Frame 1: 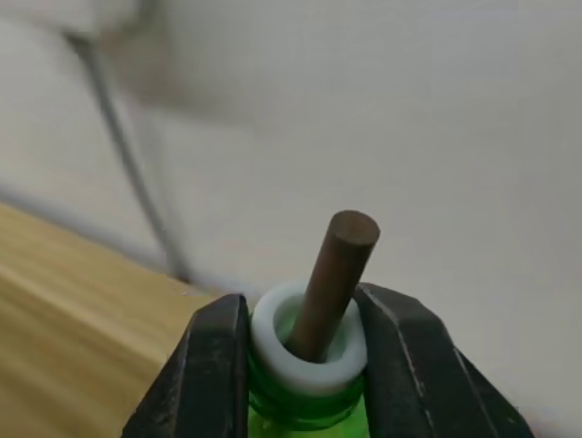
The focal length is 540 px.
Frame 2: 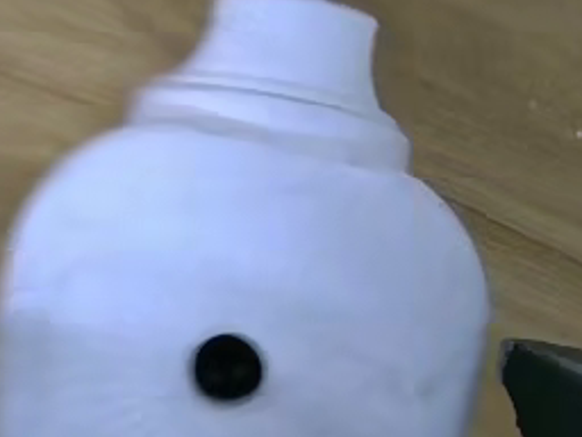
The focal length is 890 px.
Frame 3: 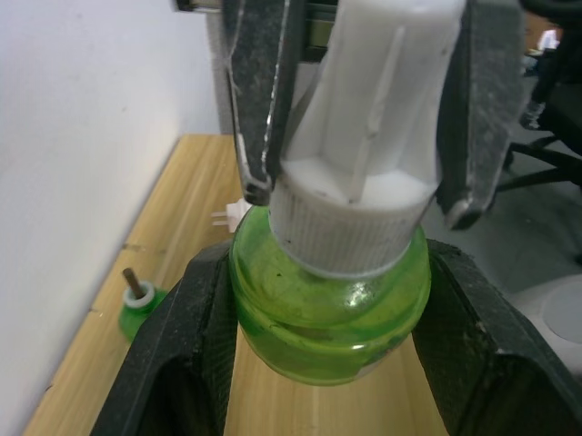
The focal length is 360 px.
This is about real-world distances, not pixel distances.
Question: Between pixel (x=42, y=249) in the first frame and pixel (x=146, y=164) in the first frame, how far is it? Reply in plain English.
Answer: Somewhere around 13.6 centimetres.

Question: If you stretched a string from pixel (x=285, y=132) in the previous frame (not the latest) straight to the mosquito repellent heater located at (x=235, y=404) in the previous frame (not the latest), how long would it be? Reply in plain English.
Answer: Around 3.0 centimetres, point to point.

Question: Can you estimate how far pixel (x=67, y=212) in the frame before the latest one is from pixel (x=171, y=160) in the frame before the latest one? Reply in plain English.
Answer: About 1.3 centimetres apart.

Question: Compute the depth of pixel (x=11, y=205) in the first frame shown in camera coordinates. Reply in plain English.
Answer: It's about 45.1 centimetres away.

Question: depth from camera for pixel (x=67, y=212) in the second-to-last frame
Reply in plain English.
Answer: 9.6 centimetres.

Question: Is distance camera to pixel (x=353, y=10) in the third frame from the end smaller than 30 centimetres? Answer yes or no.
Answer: yes

